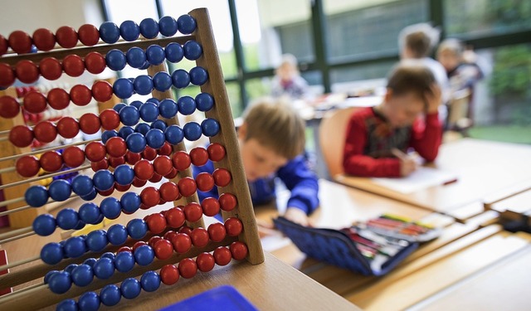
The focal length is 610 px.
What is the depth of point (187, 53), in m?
0.924
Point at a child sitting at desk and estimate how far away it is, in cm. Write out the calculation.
Pixel: (275, 159)
Endpoints: (253, 104), (301, 224)
Size in pixels = √((301 - 253)² + (224 - 104)²) = 129 px
True size ≈ 33.0 cm
Depth = focal length · true size / size in pixels = 610 · 33.0 / 129 = 156.0 cm
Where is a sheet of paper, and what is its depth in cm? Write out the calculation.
Pixel: (416, 180)
Endpoints: (374, 182), (456, 175)
Size in pixels = √((456 - 374)² + (182 - 175)²) = 82 px
True size ≈ 21.7 cm
Depth = focal length · true size / size in pixels = 610 · 21.7 / 82 = 161.4 cm
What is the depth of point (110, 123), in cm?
89.8
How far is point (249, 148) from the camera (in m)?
1.571
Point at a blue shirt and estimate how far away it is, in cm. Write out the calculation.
Pixel: (265, 185)
Endpoints: (194, 177), (317, 187)
Size in pixels = √((317 - 194)² + (187 - 177)²) = 123 px
True size ≈ 34.0 cm
Depth = focal length · true size / size in pixels = 610 · 34.0 / 123 = 168.6 cm
